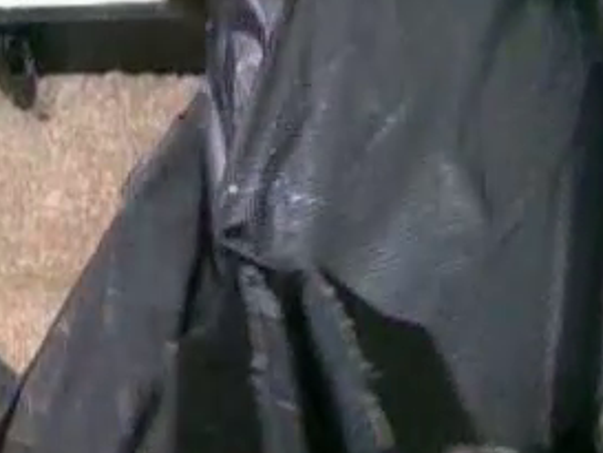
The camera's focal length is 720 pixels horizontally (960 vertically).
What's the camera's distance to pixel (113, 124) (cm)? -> 50.4 cm, roughly.
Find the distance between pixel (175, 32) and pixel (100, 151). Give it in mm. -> Around 81 mm, point to point.
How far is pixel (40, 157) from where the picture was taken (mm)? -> Looks like 499 mm.
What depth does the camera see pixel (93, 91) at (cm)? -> Pixel (93, 91) sits about 51.7 cm away.
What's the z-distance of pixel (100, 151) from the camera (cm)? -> About 49.7 cm from the camera.
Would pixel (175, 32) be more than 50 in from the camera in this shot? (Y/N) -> N
